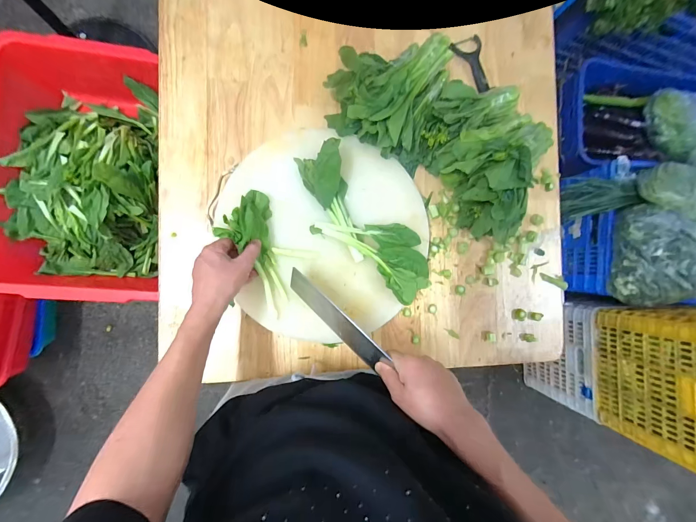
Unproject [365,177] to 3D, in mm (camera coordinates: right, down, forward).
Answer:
(32, -152, 565)

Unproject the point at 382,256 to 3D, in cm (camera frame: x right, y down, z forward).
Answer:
(5.8, -0.8, 53.3)

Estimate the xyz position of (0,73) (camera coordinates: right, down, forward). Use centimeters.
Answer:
(-74.0, -39.9, 66.1)

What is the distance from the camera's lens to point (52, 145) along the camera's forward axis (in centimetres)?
69.3

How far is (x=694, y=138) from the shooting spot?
1259 millimetres

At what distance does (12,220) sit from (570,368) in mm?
1730

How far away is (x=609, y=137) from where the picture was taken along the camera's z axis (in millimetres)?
1369

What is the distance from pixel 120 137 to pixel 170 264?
404 millimetres

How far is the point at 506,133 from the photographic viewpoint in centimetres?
57.1

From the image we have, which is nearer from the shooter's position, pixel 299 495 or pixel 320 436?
pixel 299 495

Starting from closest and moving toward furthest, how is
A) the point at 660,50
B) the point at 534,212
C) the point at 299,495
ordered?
the point at 299,495
the point at 534,212
the point at 660,50

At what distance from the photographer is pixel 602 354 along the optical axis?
1065 mm

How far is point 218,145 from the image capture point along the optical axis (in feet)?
1.85

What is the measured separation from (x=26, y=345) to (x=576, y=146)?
2109 mm

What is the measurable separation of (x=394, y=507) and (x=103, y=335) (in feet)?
4.49

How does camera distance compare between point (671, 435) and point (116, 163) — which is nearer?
point (116, 163)

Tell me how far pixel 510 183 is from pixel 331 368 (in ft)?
1.46

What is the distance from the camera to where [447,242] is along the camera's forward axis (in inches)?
23.72

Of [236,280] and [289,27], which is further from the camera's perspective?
[289,27]

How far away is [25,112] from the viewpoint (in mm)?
703

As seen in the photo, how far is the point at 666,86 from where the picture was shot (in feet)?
4.40

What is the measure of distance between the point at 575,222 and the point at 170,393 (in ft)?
4.55

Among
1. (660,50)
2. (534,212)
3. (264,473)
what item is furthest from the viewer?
(660,50)
